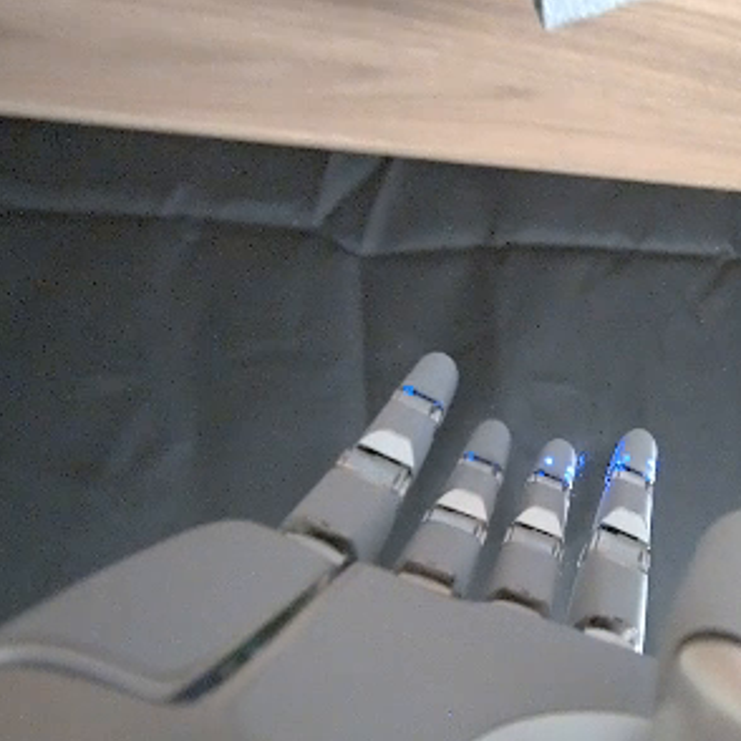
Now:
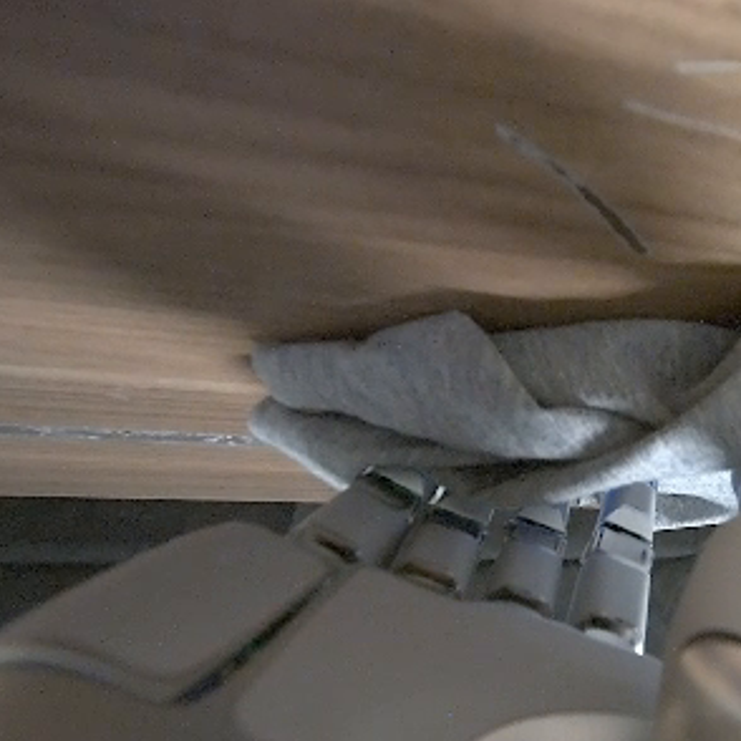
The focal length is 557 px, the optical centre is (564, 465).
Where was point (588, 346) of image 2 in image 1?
out of view
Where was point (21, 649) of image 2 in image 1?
on the gripper
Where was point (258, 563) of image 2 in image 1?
on the gripper
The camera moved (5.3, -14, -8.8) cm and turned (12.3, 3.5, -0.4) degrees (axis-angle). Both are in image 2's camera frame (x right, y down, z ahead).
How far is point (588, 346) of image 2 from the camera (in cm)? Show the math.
Same point in image 1: out of view, so can't triangulate
Estimated depth ≈ 10.7 cm
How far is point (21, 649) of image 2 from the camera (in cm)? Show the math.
Same point in image 1: it moves with the camera, so can't triangulate
Estimated depth ≈ 5.6 cm
